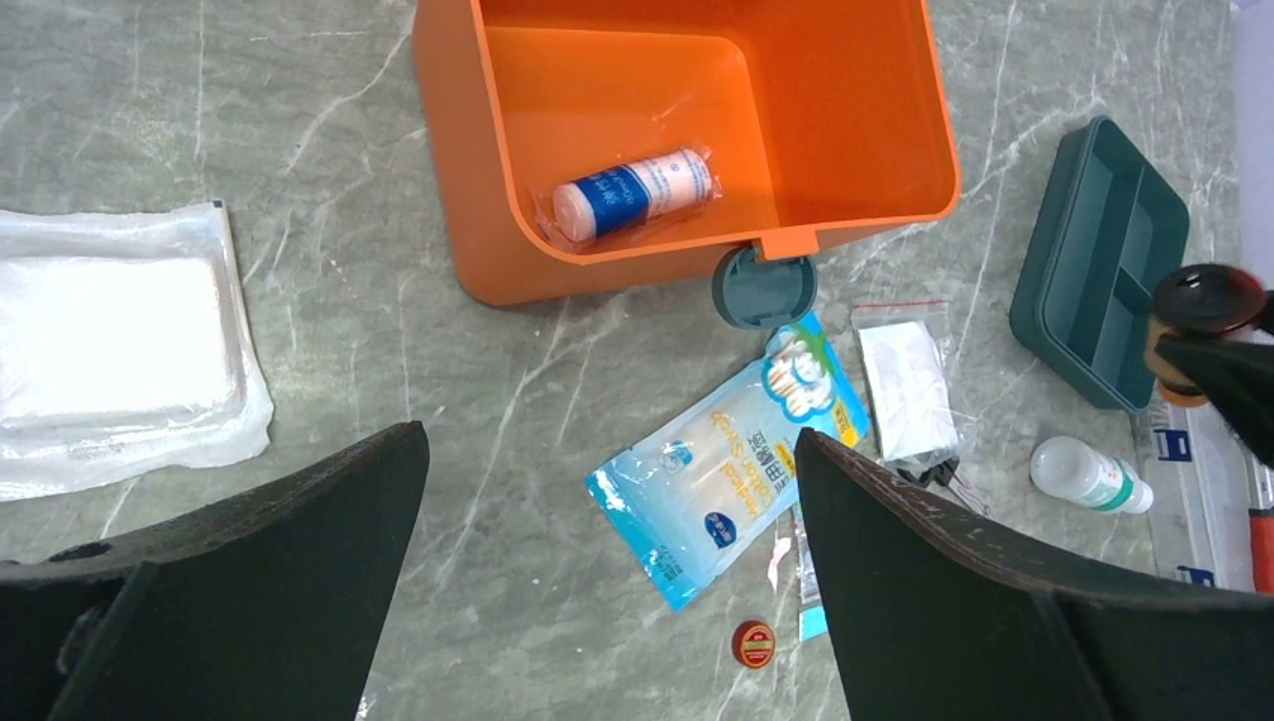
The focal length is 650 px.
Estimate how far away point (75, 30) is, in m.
0.262
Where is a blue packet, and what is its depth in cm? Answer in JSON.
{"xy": [696, 488], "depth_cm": 35.9}
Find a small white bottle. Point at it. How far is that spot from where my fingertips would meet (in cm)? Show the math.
Where the fingertips would meet: pixel (608, 441), depth ≈ 14.9 cm
Small white bottle: pixel (1080, 476), depth ≈ 46.6 cm
Forward = object depth − fingertip depth = 46.6 − 14.9 = 31.7 cm
Right of the fingertips ≈ 33.0 cm
Down from the fingertips ≈ 6.4 cm
Straight-line distance = √(forward² + right² + down²) = √(31.7² + 33.0² + 6.4²) = 46.2 cm
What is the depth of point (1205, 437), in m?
0.532
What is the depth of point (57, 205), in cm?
25.5
